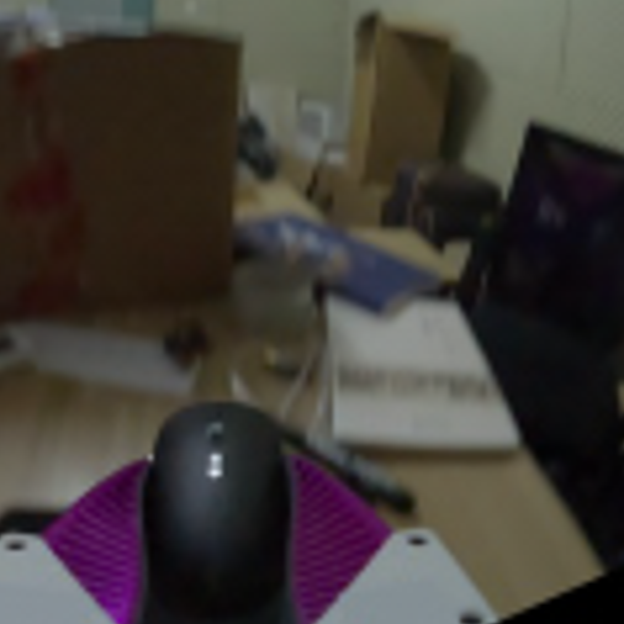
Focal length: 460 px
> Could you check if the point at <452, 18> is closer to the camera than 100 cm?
no
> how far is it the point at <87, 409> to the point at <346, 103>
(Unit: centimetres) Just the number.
388.3
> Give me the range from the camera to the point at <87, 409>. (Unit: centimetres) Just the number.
36.1
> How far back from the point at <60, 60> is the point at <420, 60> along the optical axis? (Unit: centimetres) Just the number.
151.9
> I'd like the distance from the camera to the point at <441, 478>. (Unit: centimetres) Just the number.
35.4
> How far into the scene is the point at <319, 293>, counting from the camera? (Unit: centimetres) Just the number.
57.3
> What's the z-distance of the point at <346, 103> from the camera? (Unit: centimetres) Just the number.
372.1
